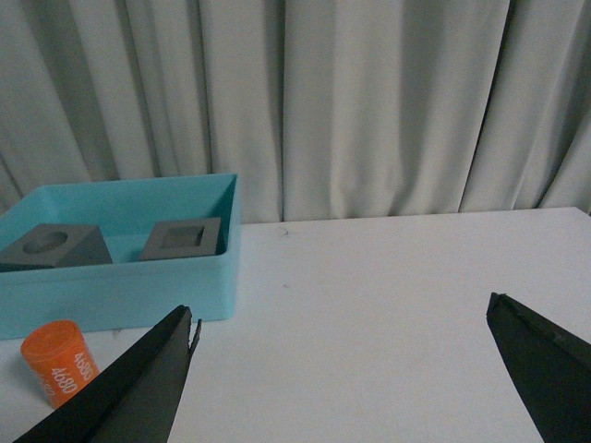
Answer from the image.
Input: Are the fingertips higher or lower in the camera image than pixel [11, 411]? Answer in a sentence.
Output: In the camera image, the fingertips appear higher than pixel [11, 411].
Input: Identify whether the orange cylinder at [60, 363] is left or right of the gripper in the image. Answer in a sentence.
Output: To reach the orange cylinder at [60, 363], the hand has to go left.
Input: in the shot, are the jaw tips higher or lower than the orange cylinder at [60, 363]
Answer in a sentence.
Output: The jaw tips are higher in the shot.
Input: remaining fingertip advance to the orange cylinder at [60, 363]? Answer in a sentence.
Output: Only counting the approach direction, the orange cylinder at [60, 363] is forward of the fingertip plane by 146mm.
